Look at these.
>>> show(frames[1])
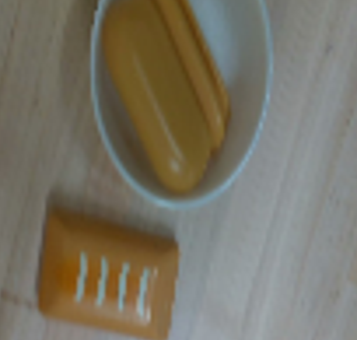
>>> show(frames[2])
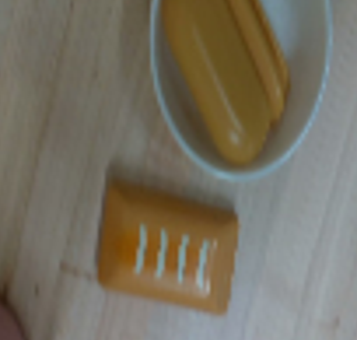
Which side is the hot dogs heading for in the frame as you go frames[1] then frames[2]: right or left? right
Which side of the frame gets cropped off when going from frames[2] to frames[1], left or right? left
